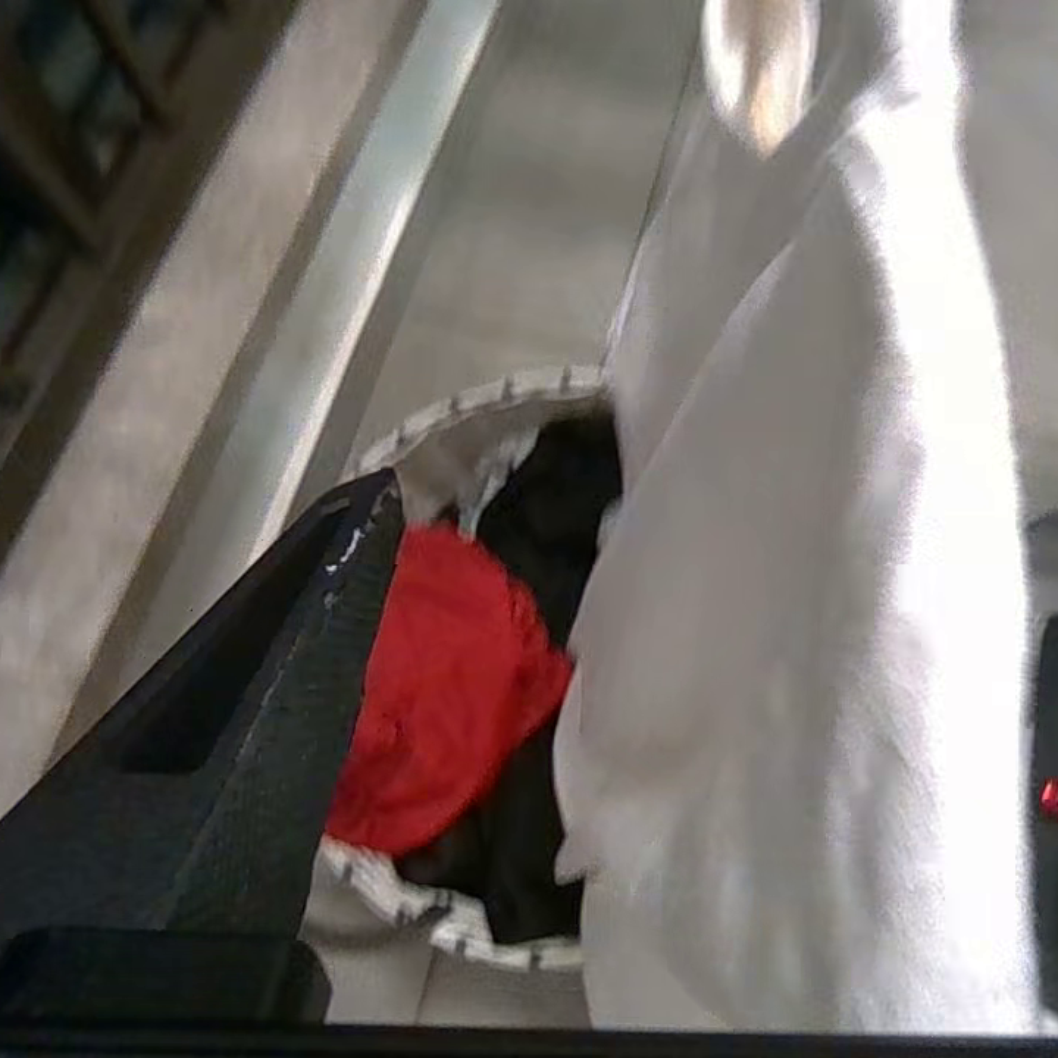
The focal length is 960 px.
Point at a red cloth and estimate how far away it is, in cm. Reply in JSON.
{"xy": [469, 673], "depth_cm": 56.4}
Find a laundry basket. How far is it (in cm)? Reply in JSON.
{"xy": [457, 445], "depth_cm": 68.9}
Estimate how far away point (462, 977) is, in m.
0.843
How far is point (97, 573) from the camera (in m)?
0.677
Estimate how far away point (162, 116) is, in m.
0.743
